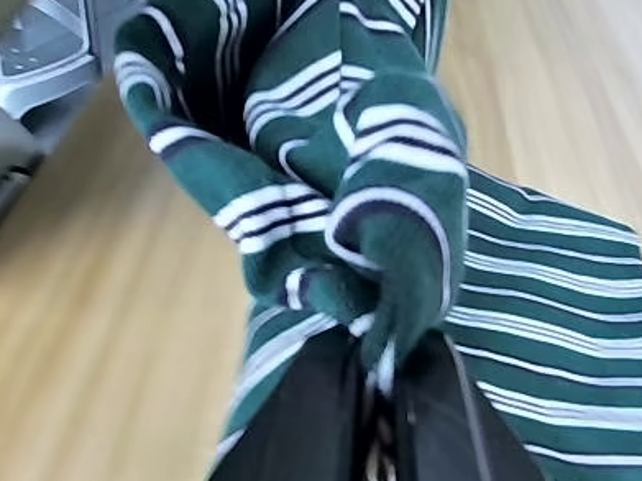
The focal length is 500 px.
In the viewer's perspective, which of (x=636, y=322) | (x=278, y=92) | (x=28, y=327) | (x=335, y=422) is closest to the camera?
(x=335, y=422)

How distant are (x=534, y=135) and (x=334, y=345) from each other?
330 millimetres

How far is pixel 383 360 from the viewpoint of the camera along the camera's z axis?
0.07m

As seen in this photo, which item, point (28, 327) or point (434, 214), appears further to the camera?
point (28, 327)

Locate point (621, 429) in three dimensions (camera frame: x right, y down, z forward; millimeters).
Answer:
(121, 76, 191)

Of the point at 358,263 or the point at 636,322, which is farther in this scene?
the point at 636,322

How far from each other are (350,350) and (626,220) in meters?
0.32

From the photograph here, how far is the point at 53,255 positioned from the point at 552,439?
0.20m

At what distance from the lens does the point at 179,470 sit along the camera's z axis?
147mm

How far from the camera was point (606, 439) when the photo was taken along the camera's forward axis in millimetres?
186

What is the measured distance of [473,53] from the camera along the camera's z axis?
402 mm

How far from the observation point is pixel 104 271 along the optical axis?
18.3 centimetres

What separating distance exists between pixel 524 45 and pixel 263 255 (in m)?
0.44

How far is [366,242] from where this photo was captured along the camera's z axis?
7.4 centimetres

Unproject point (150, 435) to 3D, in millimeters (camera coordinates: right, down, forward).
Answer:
(-53, 61, 151)

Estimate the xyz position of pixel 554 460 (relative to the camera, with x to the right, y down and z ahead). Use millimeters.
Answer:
(85, 80, 173)

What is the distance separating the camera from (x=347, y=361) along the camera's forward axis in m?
0.07

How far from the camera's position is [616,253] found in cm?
27.0

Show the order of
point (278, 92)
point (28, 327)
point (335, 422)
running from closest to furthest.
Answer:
1. point (335, 422)
2. point (278, 92)
3. point (28, 327)

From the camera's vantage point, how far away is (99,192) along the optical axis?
0.20 meters

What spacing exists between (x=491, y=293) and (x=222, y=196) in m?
0.17

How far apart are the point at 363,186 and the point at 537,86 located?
1.258 feet

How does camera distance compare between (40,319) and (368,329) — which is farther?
(40,319)
